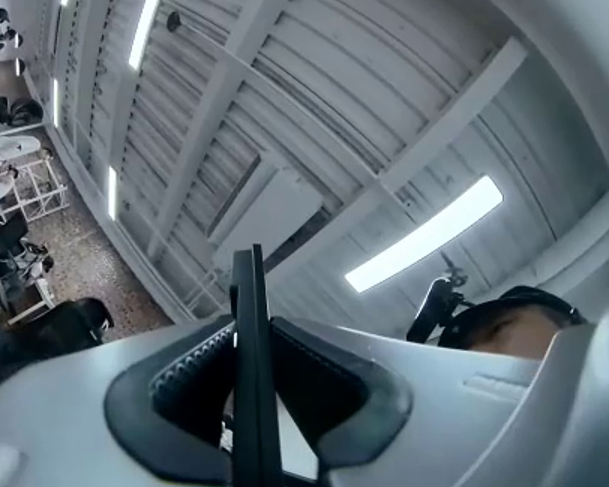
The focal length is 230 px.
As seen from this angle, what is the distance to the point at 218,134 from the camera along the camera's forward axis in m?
2.227

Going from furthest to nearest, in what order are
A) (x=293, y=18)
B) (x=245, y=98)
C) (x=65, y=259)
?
1. (x=65, y=259)
2. (x=245, y=98)
3. (x=293, y=18)

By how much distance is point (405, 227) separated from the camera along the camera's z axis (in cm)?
206.9

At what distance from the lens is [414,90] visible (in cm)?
148.6

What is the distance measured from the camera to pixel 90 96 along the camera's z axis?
2576mm

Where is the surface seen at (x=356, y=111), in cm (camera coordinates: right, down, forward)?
(47.2, -106.9, 171.0)

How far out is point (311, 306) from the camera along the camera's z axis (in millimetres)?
3007

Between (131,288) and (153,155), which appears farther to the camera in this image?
(131,288)

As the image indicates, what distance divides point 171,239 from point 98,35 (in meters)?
4.069

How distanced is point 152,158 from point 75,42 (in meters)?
3.625

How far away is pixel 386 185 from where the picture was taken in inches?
64.55

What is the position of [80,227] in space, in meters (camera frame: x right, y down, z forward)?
(-4.475, -0.184, 3.166)

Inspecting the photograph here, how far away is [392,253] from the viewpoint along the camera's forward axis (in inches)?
62.52

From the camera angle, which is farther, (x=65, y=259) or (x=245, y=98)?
(x=65, y=259)

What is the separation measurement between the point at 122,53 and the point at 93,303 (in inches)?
149.72

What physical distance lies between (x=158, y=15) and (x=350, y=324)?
473.5 centimetres

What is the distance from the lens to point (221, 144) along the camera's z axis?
2288 mm

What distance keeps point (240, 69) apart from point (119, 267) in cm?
421.7

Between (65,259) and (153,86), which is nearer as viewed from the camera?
(153,86)

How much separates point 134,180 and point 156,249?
138.9 centimetres

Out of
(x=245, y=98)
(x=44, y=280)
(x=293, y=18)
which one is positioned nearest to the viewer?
(x=293, y=18)

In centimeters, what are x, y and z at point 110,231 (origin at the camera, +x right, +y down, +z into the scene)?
(-388.4, -12.9, 350.9)

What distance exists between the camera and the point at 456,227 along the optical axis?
134.4 centimetres
